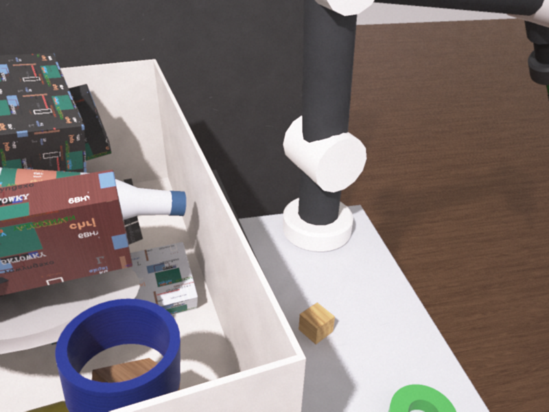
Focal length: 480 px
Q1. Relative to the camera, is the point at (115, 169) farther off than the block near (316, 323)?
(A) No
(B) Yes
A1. B

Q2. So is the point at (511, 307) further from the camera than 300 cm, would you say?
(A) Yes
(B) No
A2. B

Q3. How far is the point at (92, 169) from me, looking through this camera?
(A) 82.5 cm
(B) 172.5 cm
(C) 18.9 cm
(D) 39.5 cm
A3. A

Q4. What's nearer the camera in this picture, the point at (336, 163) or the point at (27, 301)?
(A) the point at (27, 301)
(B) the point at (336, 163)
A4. A

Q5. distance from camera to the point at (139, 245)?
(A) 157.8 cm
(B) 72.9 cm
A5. B

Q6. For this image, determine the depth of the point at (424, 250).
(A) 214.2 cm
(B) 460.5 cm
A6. A

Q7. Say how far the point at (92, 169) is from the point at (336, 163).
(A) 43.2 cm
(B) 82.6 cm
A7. A

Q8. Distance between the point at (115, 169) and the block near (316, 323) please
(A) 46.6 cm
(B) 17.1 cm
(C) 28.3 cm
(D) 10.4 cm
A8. A

